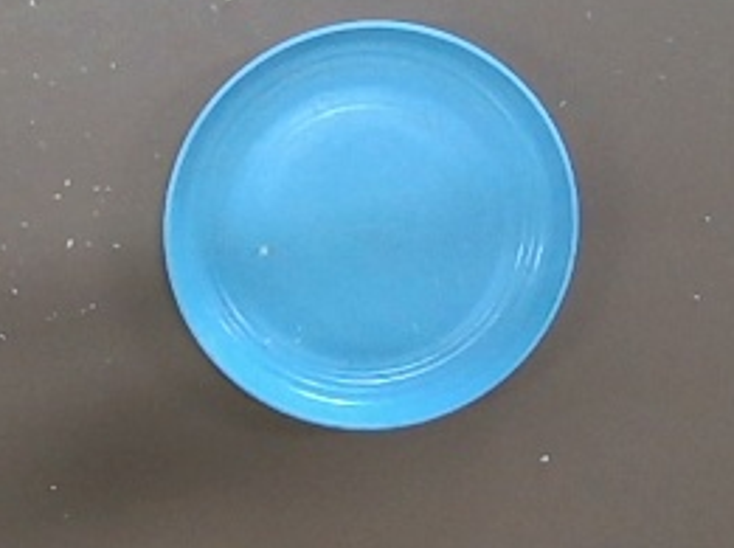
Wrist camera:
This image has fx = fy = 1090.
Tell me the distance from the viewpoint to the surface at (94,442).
About 0.546 meters.
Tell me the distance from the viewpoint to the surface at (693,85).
About 0.553 meters.
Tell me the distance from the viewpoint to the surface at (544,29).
About 0.537 meters.
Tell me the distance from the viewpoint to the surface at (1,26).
About 0.498 meters.
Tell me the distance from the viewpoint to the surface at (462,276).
About 0.547 meters.
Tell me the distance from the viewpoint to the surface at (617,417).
About 0.584 meters.
